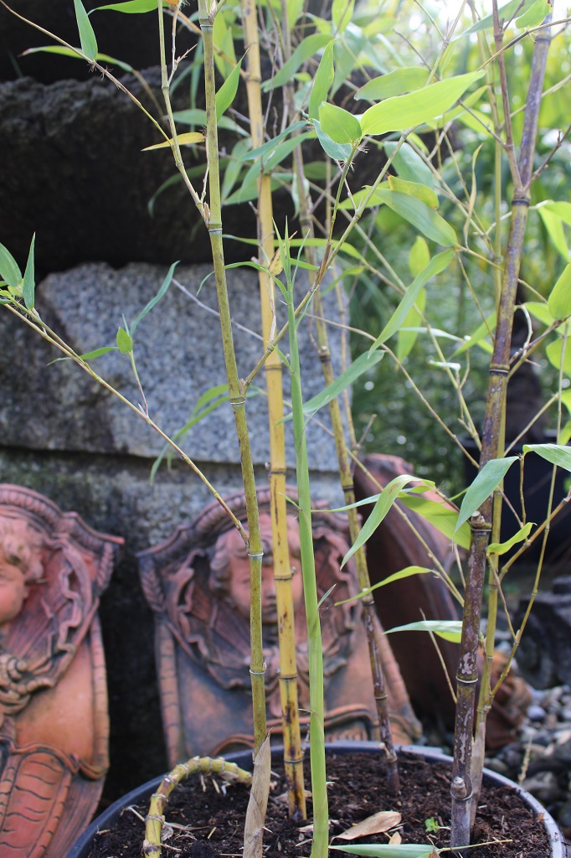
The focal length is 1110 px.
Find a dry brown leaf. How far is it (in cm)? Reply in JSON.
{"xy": [372, 824], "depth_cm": 71.8}
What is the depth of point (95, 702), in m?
0.935
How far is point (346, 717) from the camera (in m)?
0.985
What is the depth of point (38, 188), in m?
1.050
